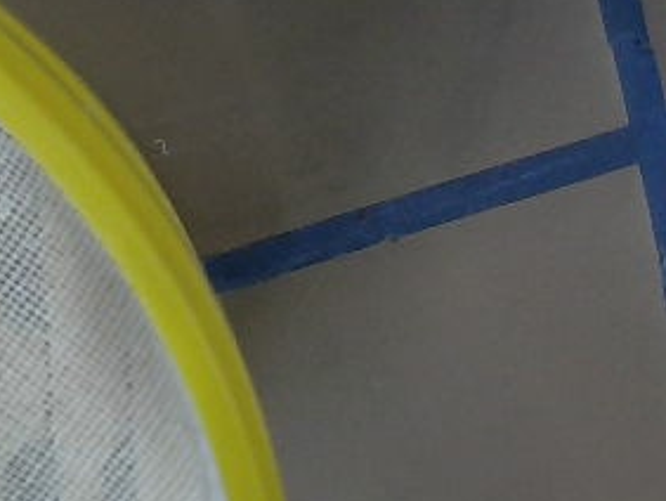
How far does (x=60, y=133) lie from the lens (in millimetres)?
129

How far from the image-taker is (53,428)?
0.171 m

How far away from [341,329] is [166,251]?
5.66 inches

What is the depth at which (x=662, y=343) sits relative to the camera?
296 mm

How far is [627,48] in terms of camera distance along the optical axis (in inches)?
10.86

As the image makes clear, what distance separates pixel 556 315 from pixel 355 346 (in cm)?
5.2

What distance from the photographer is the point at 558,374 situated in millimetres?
293

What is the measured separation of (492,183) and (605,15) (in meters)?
0.048

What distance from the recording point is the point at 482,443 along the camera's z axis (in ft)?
0.961

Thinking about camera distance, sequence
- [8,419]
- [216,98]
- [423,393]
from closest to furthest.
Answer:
[8,419] → [216,98] → [423,393]

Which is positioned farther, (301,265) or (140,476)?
(301,265)

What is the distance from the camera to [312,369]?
0.280 meters

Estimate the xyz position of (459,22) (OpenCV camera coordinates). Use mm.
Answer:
(30, -54, 267)

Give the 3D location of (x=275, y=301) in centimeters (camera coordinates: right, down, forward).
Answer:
(-1.4, 1.3, 27.4)

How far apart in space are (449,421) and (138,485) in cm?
13.2

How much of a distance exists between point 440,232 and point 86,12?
0.102 meters

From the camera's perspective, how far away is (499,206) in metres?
0.279

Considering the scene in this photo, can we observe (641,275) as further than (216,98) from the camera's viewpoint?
Yes

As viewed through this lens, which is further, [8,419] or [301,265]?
[301,265]

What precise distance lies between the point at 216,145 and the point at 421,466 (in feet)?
0.327

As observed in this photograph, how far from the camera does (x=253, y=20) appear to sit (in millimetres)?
257

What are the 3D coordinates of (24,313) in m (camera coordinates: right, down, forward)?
(-0.047, 0.010, 0.165)

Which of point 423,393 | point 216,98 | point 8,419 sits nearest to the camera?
point 8,419
